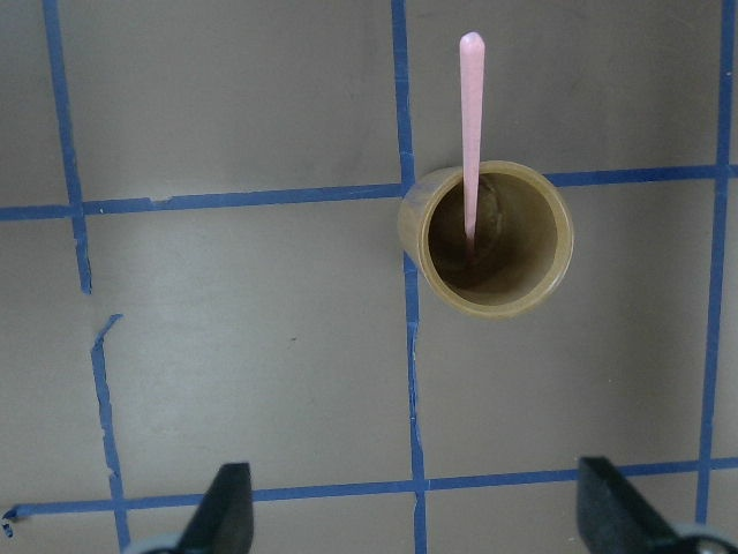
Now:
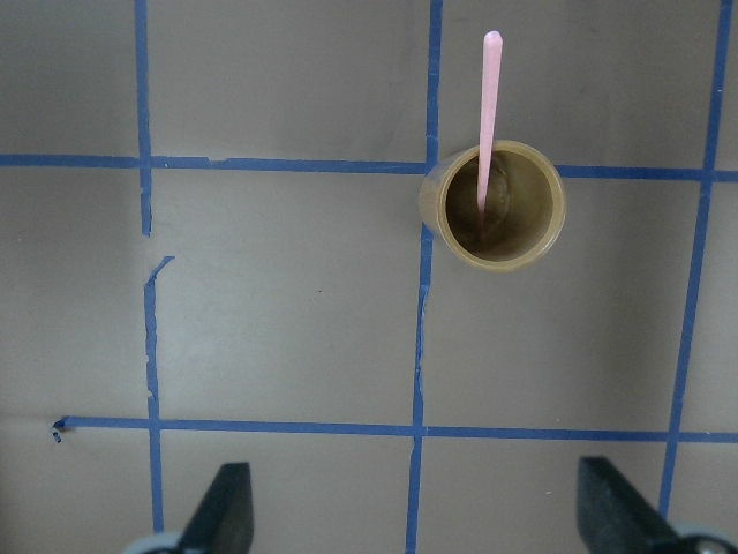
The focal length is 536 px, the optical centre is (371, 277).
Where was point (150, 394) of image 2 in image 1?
[111, 471]
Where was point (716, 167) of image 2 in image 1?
[731, 162]
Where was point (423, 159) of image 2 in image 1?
[398, 180]
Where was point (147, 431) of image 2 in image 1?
[111, 513]
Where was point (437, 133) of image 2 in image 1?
[412, 148]
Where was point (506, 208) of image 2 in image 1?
[498, 228]
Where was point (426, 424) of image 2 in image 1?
[427, 476]
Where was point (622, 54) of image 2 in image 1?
[616, 41]
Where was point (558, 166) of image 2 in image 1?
[555, 178]
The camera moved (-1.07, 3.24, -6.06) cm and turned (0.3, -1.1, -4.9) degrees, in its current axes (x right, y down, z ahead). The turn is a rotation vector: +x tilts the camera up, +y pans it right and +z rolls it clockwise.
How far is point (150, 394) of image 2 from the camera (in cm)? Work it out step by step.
Same point in image 1: (111, 471)
Lens distortion: small
Corrected for the turn = (111, 471) rotated by (-0.3, 1.1, 4.9) degrees = (108, 450)
Parallax in y = 450 - 394 = 56 px
Pixels from centre = 450 - 277 = 173 px
Depth = (focal length × move down - pixels from centre × move ahead) / parallax = (536 × 3.24 - 173 × (-6.06)) / 56 = (1736.64 - (-1048.38)) / 56 = 2785.02 / 56 = 49.7 cm
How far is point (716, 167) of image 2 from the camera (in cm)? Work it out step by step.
Same point in image 1: (731, 162)
Lens distortion: small
Corrected for the turn = (731, 162) rotated by (-0.3, 1.1, 4.9) degrees = (754, 195)
Parallax in x = 754 - 716 = 38 px
Pixels from centre = 754 - 371 = 383 px
Depth = (focal length × move right - pixels from centre × move ahead) / parallax = (536 × (-1.07) - 383 × (-6.06)) / 38 = (-573.52 - (-2320.98)) / 38 = 1747.46 / 38 = 46.0 cm
